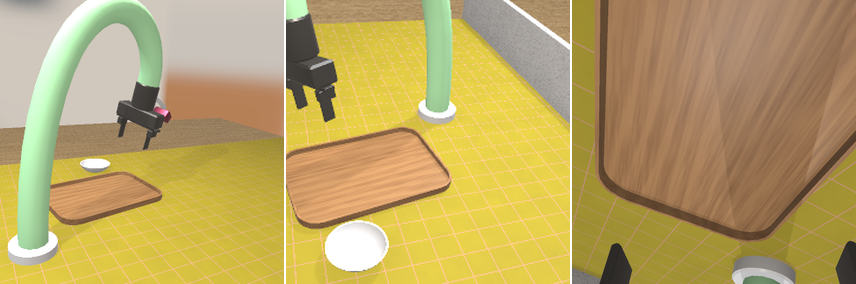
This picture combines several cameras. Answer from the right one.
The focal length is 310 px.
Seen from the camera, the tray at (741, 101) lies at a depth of 24.2cm.
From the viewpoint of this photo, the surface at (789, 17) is 18.9cm away.
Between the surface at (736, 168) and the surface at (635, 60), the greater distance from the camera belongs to the surface at (736, 168).
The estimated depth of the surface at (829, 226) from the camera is 33.4cm.
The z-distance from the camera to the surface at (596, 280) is 62.9cm.
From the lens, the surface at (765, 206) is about 33.1cm away.
